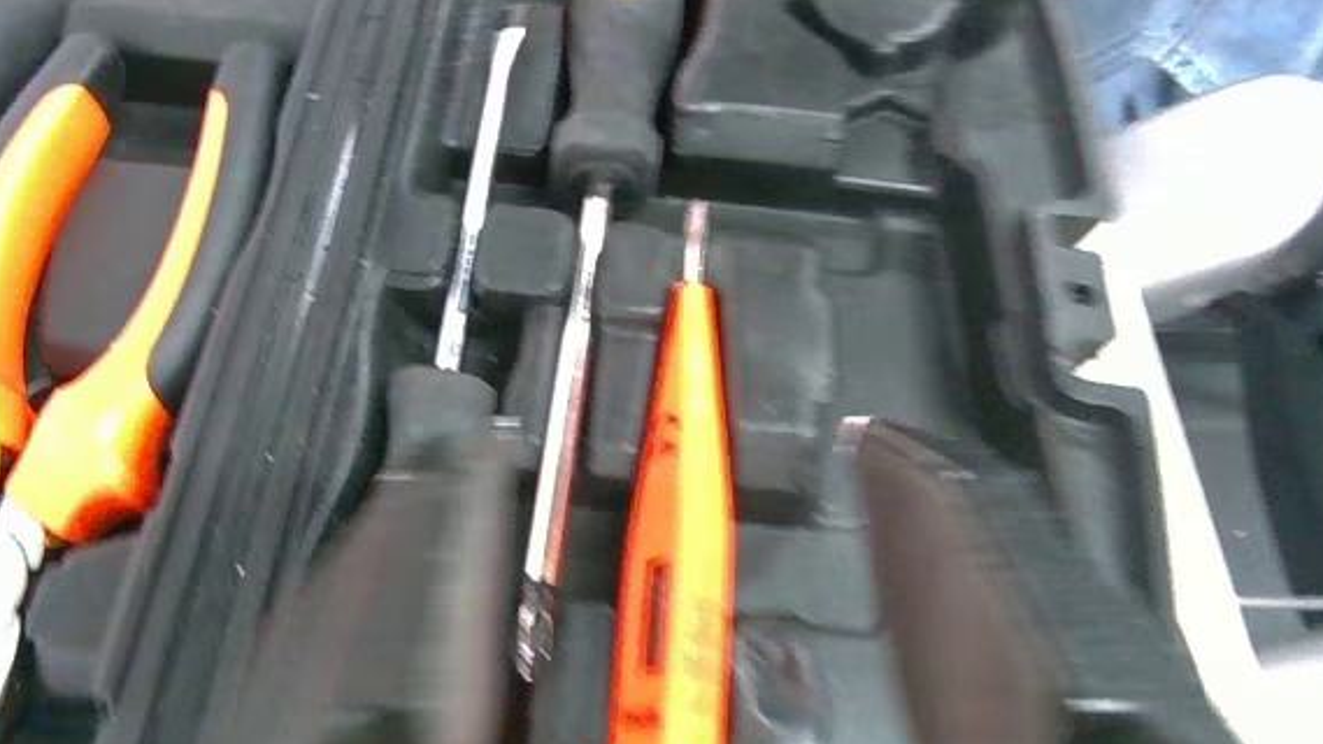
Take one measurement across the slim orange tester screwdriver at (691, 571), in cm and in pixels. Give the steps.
True size ≈ 1.8 cm
Endpoints: (622, 568), (736, 574)
Size in the image = √((736 − 622)² + (574 − 568)²) = 114 px
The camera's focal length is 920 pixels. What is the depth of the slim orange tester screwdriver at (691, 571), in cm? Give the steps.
Distance from the camera = focal length × true size ÷ size in the image = 920 × 1.8 ÷ 114 = 14.5 cm
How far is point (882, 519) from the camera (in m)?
0.112
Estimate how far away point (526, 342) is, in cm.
16.4
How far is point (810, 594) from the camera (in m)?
0.159
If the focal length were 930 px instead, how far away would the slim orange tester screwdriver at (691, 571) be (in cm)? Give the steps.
Distance from the camera = focal length × true size ÷ size in the image = 930 × 1.8 ÷ 114 = 14.7 cm
